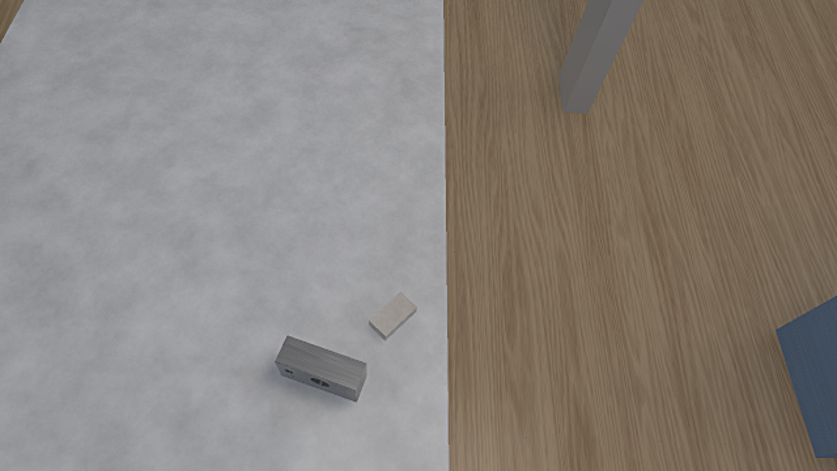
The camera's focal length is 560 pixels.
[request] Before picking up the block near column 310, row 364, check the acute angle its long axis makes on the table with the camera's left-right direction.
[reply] 18°
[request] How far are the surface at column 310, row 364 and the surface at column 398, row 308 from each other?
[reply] 15.6 centimeters
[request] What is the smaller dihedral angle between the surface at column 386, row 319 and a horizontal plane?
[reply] 0°
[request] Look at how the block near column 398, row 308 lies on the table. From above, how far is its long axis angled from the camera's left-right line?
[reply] 46°
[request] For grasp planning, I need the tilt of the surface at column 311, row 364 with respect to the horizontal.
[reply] 0°
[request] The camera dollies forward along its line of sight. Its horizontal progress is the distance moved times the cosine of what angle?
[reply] 60°
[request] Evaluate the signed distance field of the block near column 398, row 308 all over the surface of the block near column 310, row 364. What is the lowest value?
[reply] 5.7 centimeters
